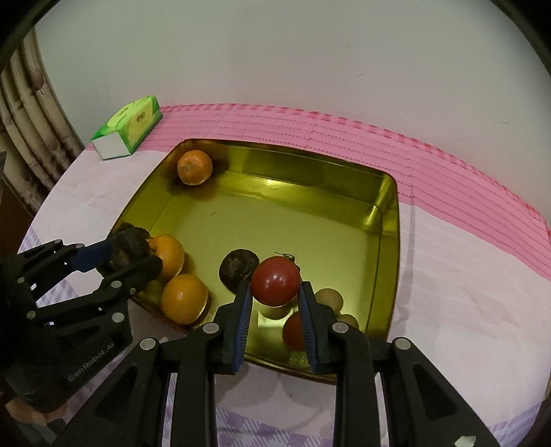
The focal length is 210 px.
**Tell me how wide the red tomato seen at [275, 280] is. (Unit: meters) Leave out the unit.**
0.026

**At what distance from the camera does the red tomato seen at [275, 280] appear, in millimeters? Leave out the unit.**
110

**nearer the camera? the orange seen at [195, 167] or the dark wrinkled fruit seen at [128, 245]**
dark wrinkled fruit

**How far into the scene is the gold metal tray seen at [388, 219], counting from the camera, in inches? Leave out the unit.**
6.6

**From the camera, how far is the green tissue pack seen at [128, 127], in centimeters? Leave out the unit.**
27.8

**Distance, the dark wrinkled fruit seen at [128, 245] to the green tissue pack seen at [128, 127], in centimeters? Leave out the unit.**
29.2

